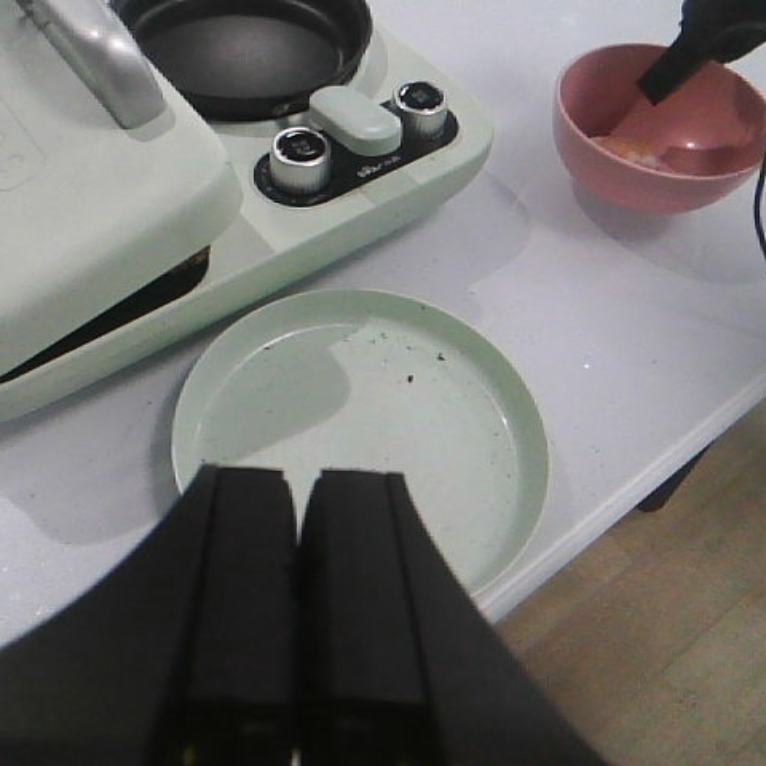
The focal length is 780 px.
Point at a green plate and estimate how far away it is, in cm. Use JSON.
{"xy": [331, 379], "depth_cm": 42.1}
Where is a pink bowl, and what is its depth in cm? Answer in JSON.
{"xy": [718, 115], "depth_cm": 51.8}
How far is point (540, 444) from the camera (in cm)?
38.8
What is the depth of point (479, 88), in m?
0.588
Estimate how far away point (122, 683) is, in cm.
6.8
